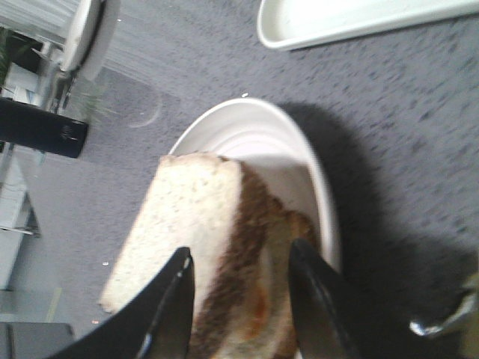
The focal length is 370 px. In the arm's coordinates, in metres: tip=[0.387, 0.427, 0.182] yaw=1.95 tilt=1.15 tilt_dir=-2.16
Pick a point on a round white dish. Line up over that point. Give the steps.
Round white dish: at (250, 130)
Going straight down, the gripper lands at: (372, 292)
Error right in the image ≈ -0.056 m
Error up in the image ≈ 0.105 m
Image right, in the arm's axes = (cos(yaw), sin(yaw)) = (cos(1.95), sin(1.95)) = (-0.370, 0.929)
Image up, in the arm's axes = (-sin(yaw), cos(yaw)) = (-0.929, -0.370)
Move = error right × image right + error up × image up = -0.056 × (-0.370, 0.929) + 0.105 × (-0.929, -0.370) = (-0.077, -0.091) m
Target = tip + move = (0.387, 0.427) + (-0.077, -0.091) = (0.310, 0.336) m
Length of the move = √((-0.077)² + (-0.091)²) = 0.119 m
Lined up before moving (within 0.02 m)? 0.119 ≥ 0.02, so no
